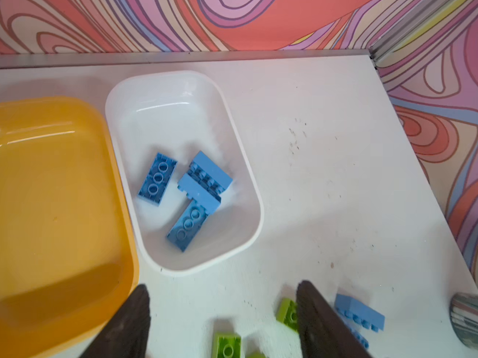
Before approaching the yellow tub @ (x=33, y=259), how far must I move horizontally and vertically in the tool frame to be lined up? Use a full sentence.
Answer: The sideways and vertical offset from the gripper's axis to the yellow tub @ (x=33, y=259) is 21.6 centimetres left and 13.9 centimetres down.
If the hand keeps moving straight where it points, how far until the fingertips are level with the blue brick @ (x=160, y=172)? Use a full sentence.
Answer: Looking down the gripper's axis, the fingertips are behind the blue brick @ (x=160, y=172) by 24.0 centimetres.
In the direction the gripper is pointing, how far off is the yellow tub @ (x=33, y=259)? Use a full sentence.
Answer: To be level with the yellow tub @ (x=33, y=259), the gripper must still advance 15.0 centimetres.
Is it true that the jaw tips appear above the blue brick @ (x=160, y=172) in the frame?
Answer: No.
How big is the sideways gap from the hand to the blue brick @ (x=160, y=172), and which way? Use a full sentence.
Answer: The sideways correction needed to align the end effector with the blue brick @ (x=160, y=172) is 7.9 centimetres left.
